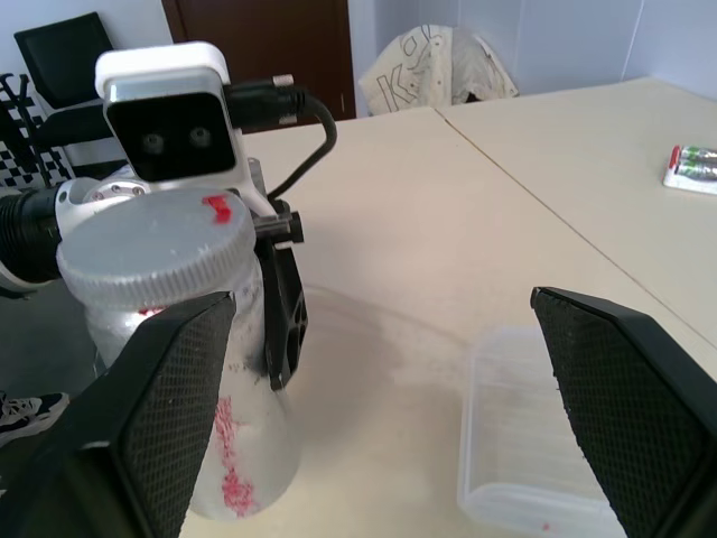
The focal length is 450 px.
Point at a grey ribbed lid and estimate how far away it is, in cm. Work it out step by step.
Pixel: (160, 249)
Edges: (65, 279), (251, 220)
Size in the image = sqrt((251 - 65)**2 + (279 - 220)**2) = 195 px
Real size ~ 5.0 cm
Depth = focal length * real size / size in the image = 450 * 5.0 / 195 = 11.5 cm
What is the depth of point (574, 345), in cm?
8.5
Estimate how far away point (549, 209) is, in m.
0.446
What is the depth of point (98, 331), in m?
0.119
